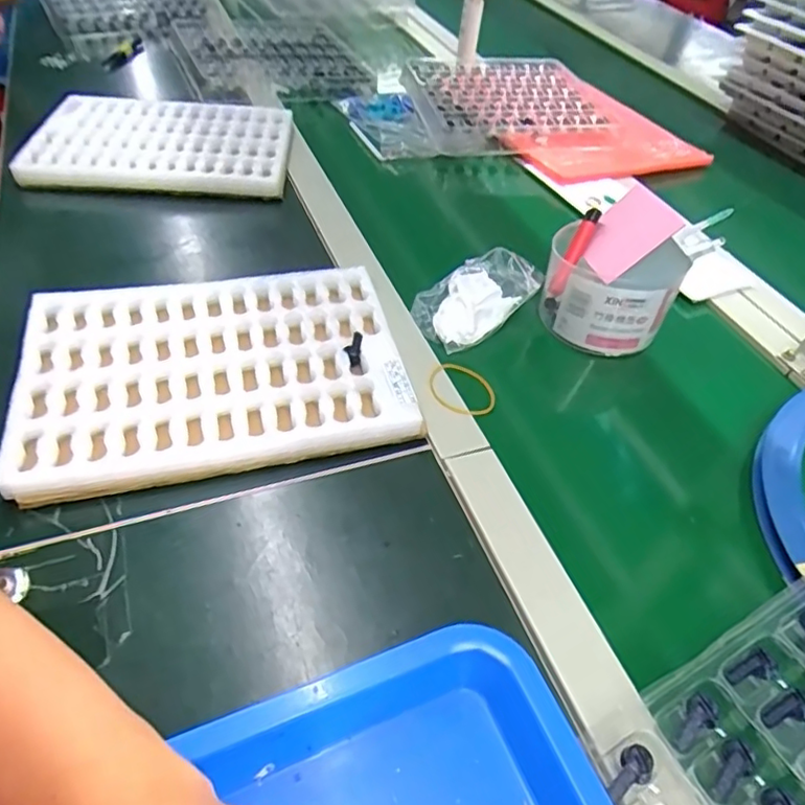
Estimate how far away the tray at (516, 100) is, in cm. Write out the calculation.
Edge pixels: (417, 113), (604, 114)
Real span across the view ~ 26.3 cm
Span in the image = sqrt((604 - 417)**2 + (114 - 113)**2) = 187 px
Focal length ~ 620 px
Depth = focal length * real span / span in the image = 620 * 26.3 / 187 = 87.2 cm
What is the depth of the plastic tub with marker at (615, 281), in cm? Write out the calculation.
Edge pixels: (649, 192), (568, 343)
Real span across the view ~ 15.1 cm
Span in the image = sqrt((649 - 568)**2 + (343 - 192)**2) = 171 px
Depth = focal length * real span / span in the image = 620 * 15.1 / 171 = 54.7 cm
